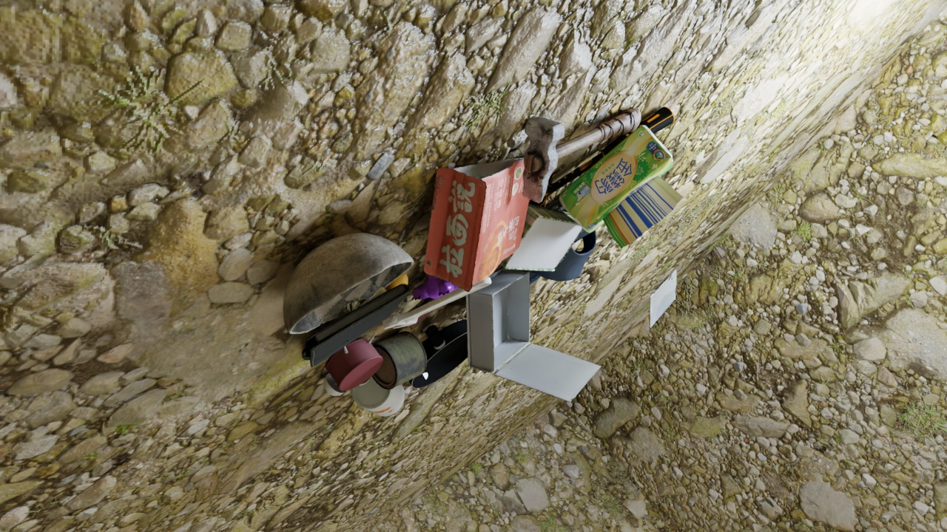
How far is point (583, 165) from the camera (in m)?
1.207
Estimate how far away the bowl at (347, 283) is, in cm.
85.8
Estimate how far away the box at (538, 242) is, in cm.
121.8
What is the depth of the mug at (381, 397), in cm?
135.6
